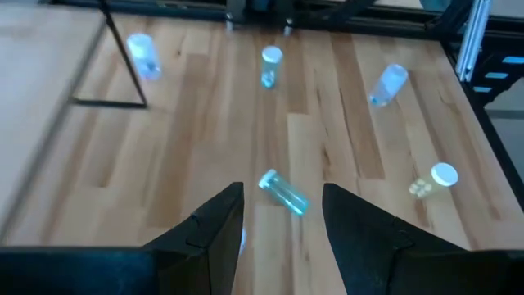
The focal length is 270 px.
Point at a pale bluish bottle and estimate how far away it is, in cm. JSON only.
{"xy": [141, 45], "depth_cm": 35.7}
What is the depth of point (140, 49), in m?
0.36
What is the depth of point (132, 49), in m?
0.36
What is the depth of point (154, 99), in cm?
39.1
